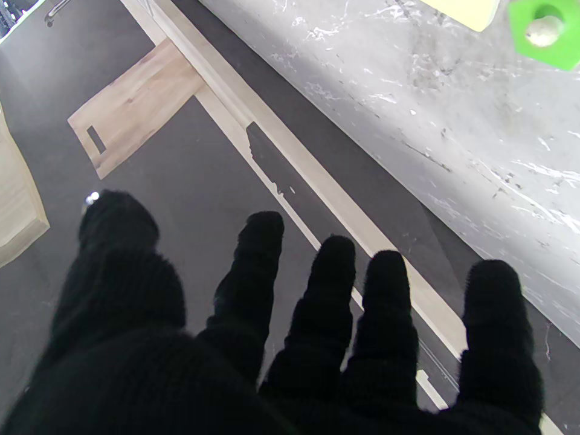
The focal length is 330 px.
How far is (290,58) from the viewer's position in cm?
44.9

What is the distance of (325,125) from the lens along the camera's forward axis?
554 mm

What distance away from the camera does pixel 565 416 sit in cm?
40.3

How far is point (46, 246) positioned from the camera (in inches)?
22.51

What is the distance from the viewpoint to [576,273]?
0.29 metres

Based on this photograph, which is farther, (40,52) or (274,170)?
(40,52)

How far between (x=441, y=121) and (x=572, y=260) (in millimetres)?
151

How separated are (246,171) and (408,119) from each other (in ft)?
1.10

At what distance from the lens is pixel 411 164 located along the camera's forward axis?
39.2 centimetres

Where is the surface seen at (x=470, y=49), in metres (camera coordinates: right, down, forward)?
(0.107, -0.099, 0.202)

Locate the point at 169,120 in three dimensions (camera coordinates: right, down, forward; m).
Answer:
(-0.250, -0.201, 0.662)

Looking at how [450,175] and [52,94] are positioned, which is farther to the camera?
[52,94]

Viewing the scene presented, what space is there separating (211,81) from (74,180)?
341mm

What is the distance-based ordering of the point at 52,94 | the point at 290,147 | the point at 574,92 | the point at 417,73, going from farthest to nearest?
1. the point at 52,94
2. the point at 290,147
3. the point at 417,73
4. the point at 574,92

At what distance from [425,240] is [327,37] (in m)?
0.31

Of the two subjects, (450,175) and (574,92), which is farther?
(450,175)

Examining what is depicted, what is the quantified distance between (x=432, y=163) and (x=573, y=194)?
13.6 centimetres

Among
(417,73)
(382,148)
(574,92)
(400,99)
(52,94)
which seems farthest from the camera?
(52,94)

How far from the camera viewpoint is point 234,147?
0.62m

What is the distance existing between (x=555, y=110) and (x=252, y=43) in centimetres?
46.6

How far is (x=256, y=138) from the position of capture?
60.6 centimetres

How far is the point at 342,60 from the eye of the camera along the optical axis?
0.34 meters

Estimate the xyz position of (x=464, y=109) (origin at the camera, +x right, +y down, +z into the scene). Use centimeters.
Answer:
(12.6, -7.8, 24.7)
